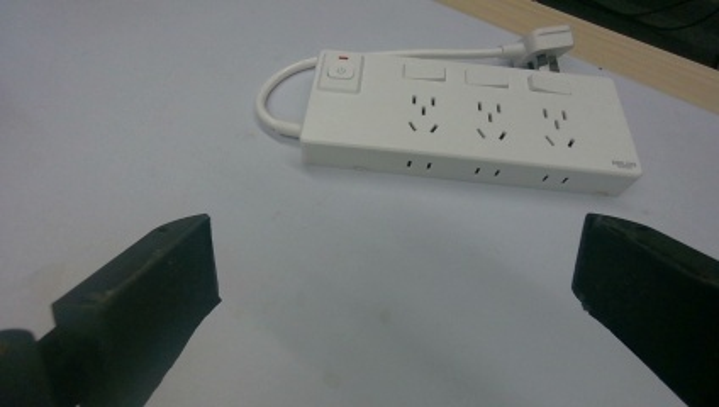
Could you figure out which of the surface at (39, 163) and the surface at (694, 389) is farther away?
the surface at (39, 163)
Is the surface at (518, 60) less than 63 cm from the camera?
yes
Is there a white power strip in this image?
yes
